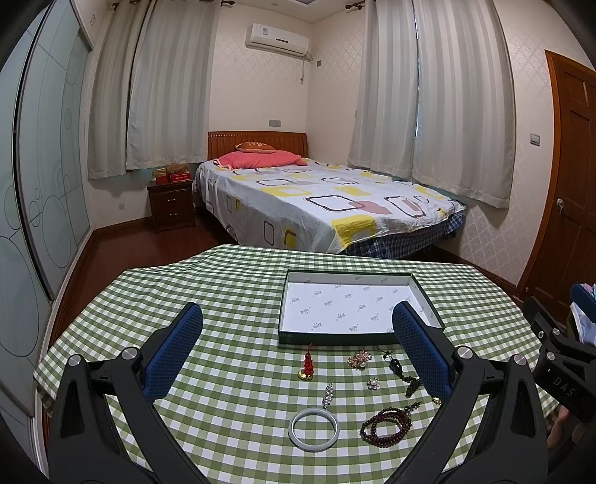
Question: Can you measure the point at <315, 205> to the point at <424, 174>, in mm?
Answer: 1320 millimeters

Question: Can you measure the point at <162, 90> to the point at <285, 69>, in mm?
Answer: 1583 millimeters

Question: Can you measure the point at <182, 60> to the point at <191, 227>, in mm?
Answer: 1818 millimeters

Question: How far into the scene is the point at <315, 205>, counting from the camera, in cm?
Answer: 94.7 centimeters

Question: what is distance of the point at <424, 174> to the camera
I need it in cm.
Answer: 169.7 centimeters

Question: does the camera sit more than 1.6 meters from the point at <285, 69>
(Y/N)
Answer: Y

